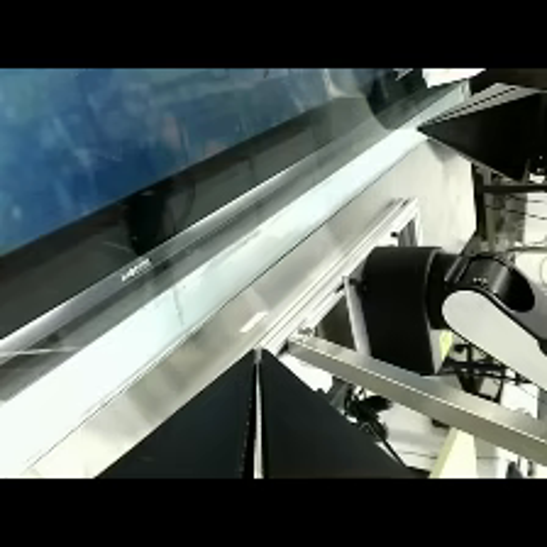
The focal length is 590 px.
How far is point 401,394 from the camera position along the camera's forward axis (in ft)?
1.406

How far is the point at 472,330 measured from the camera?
0.584 m

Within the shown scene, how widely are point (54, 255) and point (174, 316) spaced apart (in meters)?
0.104

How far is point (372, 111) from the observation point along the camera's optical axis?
70.9 centimetres

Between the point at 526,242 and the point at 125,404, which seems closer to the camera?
the point at 125,404

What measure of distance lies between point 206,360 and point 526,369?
31.8 centimetres

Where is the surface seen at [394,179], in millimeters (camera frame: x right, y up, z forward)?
(181, 134, 761)

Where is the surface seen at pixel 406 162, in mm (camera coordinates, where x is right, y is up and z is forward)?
(206, 164, 795)

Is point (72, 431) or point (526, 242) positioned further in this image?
point (526, 242)

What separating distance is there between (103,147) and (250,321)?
0.197m

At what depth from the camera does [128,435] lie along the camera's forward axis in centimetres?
38.6

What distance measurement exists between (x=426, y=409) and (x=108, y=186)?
26.3 centimetres

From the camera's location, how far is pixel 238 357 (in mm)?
484

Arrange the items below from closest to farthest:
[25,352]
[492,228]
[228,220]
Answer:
[25,352]
[228,220]
[492,228]

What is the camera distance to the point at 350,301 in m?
0.620

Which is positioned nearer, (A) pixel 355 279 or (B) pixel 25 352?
(B) pixel 25 352

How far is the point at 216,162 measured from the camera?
1.533 ft

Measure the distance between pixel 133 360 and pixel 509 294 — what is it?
1.273ft

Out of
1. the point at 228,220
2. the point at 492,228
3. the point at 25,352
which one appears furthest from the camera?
the point at 492,228

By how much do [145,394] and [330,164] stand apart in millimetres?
343

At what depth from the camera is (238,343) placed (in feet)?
1.590

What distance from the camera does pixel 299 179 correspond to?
0.574 metres

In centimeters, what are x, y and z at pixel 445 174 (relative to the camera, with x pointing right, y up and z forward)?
(30.7, 17.4, 94.2)
